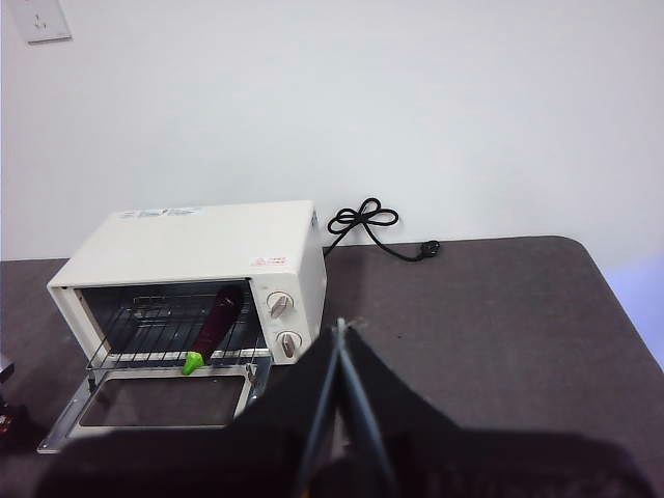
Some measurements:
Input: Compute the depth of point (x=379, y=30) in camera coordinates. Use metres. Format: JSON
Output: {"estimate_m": 0.809}
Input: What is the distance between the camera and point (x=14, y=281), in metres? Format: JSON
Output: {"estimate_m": 1.040}
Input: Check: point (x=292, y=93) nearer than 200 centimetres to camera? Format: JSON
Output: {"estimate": true}
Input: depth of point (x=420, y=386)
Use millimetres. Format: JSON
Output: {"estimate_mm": 705}
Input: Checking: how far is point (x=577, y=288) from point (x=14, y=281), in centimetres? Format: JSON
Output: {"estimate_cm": 117.0}
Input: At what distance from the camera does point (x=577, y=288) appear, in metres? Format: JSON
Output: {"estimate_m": 0.858}
